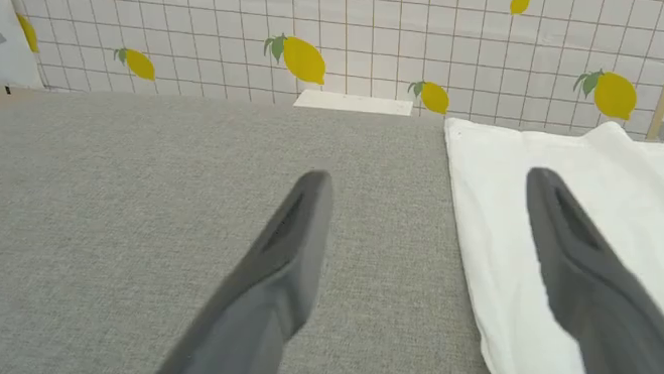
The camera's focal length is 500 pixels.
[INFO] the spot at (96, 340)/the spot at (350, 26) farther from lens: The spot at (350, 26)
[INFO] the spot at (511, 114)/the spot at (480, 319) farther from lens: The spot at (511, 114)
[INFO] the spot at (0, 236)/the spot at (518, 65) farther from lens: The spot at (518, 65)
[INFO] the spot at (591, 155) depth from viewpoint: 14.2 in
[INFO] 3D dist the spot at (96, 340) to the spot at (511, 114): 31.0 in
